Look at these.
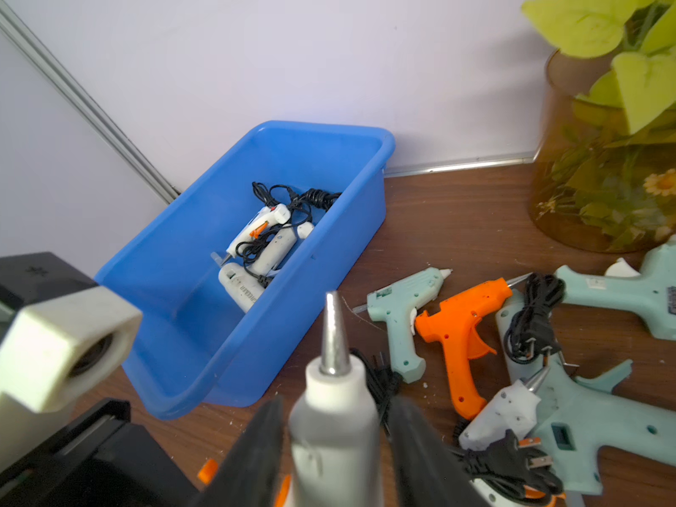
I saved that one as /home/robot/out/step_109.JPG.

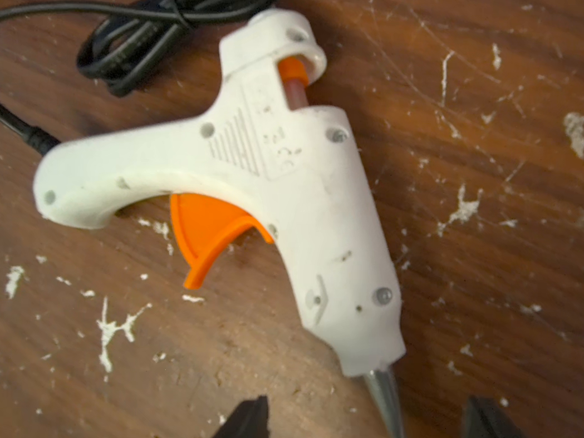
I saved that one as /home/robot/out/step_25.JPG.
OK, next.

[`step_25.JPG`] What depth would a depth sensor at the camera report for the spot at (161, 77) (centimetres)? 16.0
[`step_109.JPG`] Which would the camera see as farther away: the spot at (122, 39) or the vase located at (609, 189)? spot at (122, 39)
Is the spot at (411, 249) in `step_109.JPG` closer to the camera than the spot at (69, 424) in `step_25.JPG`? No
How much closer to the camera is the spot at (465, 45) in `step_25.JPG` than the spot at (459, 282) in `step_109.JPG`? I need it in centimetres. 26.0
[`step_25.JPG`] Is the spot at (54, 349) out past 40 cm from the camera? No
